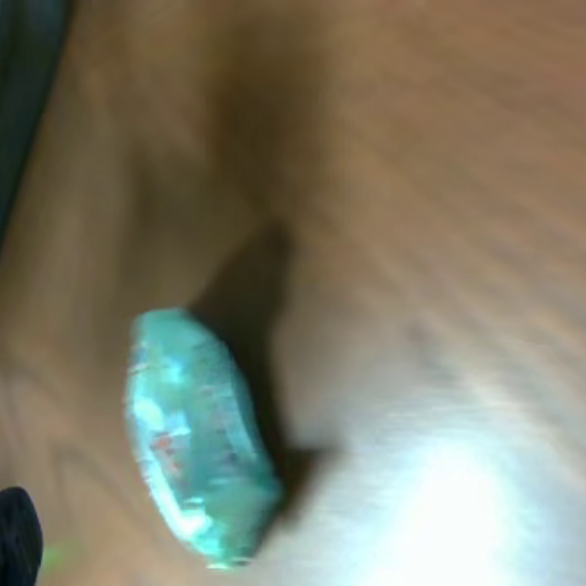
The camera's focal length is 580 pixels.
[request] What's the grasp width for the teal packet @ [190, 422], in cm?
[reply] 5.2 centimetres
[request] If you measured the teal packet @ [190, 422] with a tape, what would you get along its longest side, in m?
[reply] 0.111 metres
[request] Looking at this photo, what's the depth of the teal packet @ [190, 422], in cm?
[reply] 23.8 centimetres
